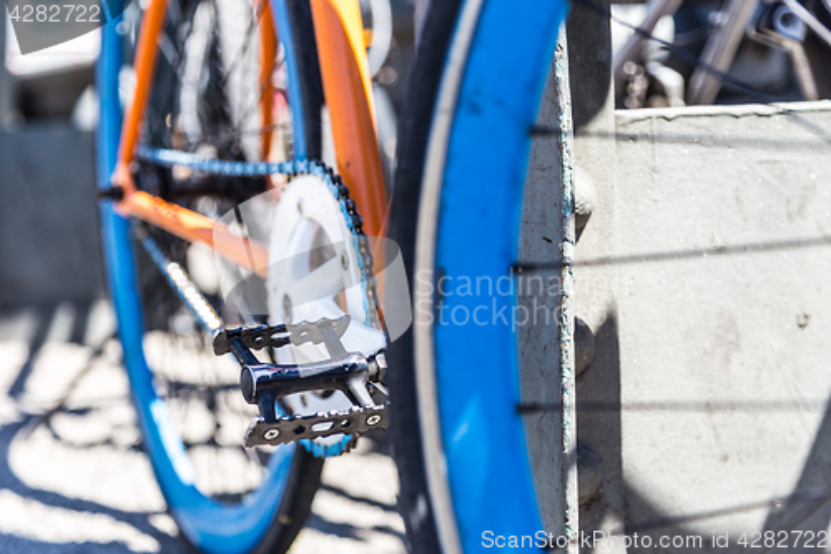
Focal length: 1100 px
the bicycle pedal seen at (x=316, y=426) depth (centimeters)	68
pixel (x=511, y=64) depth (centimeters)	54
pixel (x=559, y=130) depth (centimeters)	63
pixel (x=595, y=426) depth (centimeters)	76
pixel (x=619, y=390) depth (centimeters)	77
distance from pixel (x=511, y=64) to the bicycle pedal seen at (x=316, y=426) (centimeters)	26
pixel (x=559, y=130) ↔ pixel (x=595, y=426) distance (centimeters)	23
